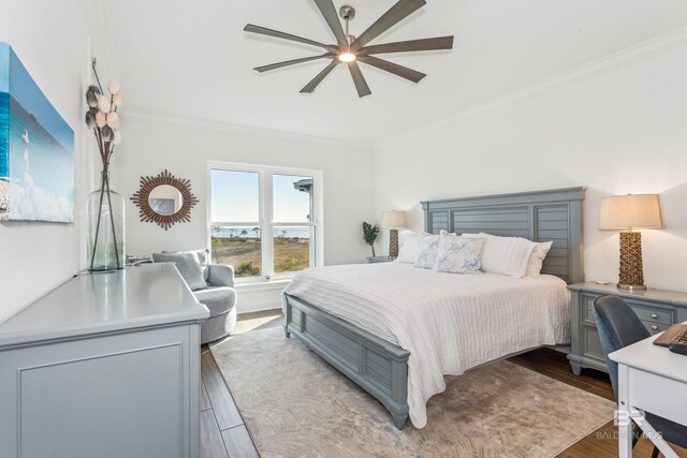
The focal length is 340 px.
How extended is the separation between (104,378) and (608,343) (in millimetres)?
1817

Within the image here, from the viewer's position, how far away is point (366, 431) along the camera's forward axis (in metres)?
2.03

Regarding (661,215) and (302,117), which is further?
(302,117)

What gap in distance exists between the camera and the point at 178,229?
430 cm

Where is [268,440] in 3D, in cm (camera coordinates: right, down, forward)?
(-44, 124, 197)

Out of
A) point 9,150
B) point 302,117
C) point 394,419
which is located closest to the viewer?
point 9,150

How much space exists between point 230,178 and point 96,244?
3052 mm

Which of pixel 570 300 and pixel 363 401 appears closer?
pixel 363 401

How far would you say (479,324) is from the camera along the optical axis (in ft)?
7.82

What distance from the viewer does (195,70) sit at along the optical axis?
3.05 m

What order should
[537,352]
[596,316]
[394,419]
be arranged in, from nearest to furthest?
[596,316]
[394,419]
[537,352]

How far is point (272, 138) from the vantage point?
4.94 meters

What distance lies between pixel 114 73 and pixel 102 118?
1587 mm

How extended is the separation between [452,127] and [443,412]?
3.43 meters

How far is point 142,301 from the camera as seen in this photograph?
3.51 feet

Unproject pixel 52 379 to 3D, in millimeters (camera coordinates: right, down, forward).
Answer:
(-683, 352, 788)

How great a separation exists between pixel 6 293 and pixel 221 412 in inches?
68.9

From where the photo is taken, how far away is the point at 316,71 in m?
3.12

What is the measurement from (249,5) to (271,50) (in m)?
0.53

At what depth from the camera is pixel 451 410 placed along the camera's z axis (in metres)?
2.24

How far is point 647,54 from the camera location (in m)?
2.69

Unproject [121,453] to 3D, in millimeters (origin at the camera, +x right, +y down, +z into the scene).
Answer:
(-569, 575, 862)

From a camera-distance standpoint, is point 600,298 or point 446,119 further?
point 446,119
